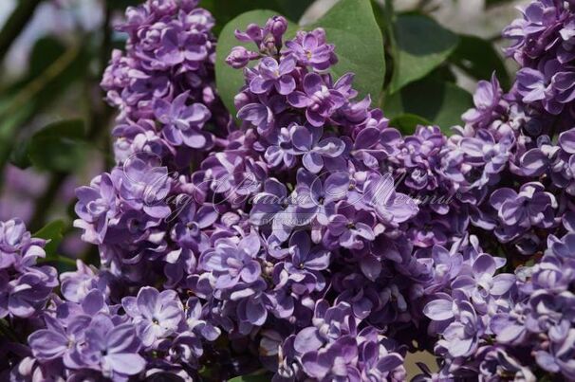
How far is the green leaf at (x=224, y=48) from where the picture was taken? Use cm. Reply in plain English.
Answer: The range from the camera to the green leaf at (x=224, y=48) is 61.8 centimetres.
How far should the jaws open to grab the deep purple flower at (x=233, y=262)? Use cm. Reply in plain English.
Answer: To fit around the deep purple flower at (x=233, y=262), the fingers should spread 2.2 centimetres.
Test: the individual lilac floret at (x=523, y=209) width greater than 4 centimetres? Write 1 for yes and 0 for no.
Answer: 0
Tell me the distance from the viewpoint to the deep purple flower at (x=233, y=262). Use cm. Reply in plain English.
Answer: In camera coordinates, the deep purple flower at (x=233, y=262) has a depth of 53.7 centimetres.
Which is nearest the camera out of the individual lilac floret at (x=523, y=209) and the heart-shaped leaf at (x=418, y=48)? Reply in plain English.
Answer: The individual lilac floret at (x=523, y=209) and the heart-shaped leaf at (x=418, y=48) differ in depth, and the closer of them is the individual lilac floret.
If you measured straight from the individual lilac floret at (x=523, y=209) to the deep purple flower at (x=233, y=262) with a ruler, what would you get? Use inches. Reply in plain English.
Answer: The actual distance between the individual lilac floret at (x=523, y=209) and the deep purple flower at (x=233, y=262) is close to 4.7 inches.
